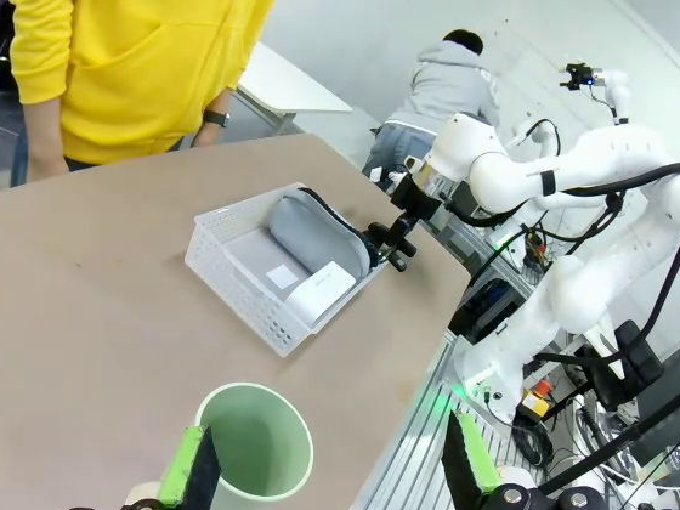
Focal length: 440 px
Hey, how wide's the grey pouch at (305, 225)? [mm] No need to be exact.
My estimate is 99 millimeters.

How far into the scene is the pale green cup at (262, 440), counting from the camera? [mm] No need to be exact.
About 342 millimeters.

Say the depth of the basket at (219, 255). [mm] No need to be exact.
Looks like 549 millimeters.

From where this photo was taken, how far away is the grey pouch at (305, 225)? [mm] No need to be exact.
It's roughly 703 millimeters from the lens.

